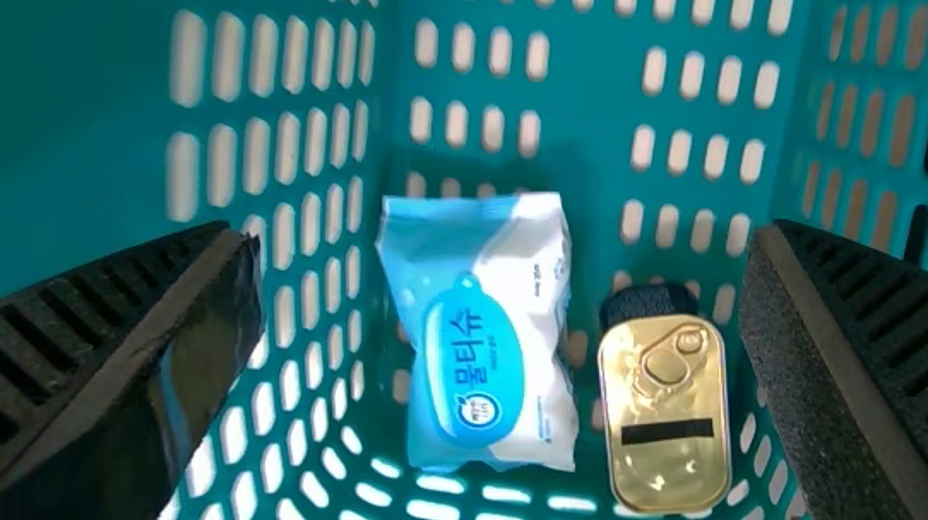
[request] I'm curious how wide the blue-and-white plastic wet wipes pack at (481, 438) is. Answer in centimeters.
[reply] 6.9 centimeters.
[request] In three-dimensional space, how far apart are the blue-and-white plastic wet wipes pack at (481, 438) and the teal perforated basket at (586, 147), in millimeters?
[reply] 144 millimeters.
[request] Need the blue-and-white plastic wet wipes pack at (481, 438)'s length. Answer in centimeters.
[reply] 12.2 centimeters.
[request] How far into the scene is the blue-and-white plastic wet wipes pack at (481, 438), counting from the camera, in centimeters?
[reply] 30.4 centimeters.
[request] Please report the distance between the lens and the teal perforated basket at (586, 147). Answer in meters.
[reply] 0.328 meters.
